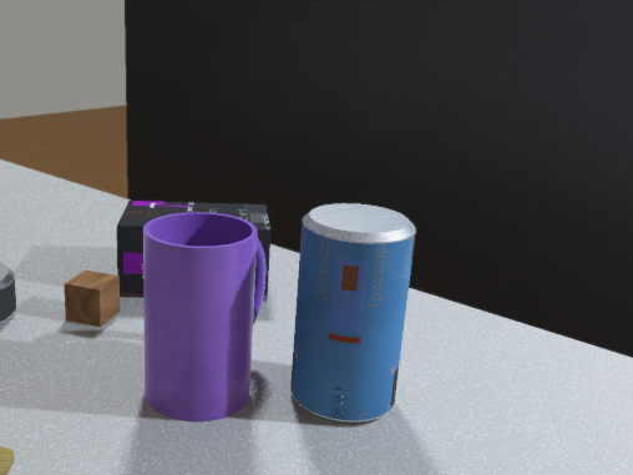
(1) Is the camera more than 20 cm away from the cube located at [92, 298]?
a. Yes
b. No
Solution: a
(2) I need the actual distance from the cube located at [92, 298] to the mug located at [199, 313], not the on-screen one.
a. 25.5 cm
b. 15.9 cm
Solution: b
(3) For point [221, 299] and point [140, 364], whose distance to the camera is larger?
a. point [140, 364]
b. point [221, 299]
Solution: a
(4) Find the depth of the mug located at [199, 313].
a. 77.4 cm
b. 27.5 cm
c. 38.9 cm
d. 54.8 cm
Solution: c
